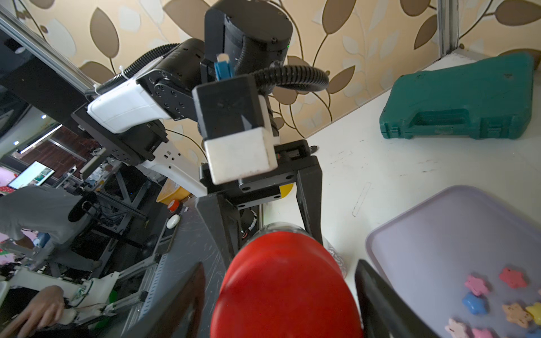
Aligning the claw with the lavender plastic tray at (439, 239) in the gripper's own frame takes 10.8 inches right and 6.3 inches down.
